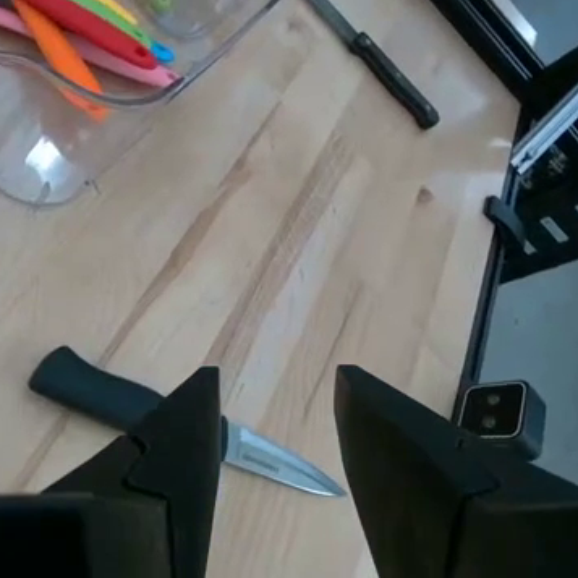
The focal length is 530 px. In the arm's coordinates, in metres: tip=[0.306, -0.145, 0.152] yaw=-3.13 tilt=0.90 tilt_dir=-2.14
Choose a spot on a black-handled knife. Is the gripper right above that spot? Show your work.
Black-handled knife: at (72, 382)
Spot straight below the gripper: (51, 440)
Offset right in the picture ≈ 0.002 m
Offset up in the picture ≈ 0.024 m
Picture right, in the arm's axes = (cos(yaw), sin(yaw)) = (cos(-3.13), sin(-3.13)) = (-1.000, -0.012)
Picture up, in the arm's axes = (-sin(yaw), cos(yaw)) = (0.012, -1.000)
Move = offset right × picture right + offset up × picture up = 0.002 × (-1.000, -0.012) + 0.024 × (0.012, -1.000) = (-0.002, -0.024) m
Target = tip + move = (0.306, -0.145) + (-0.002, -0.024) = (0.304, -0.169) m
Distance to move = √((-0.002)² + (-0.024)²) = 0.024 m
Lined up (within 0.02 m)? 0.024 ≥ 0.02, so no
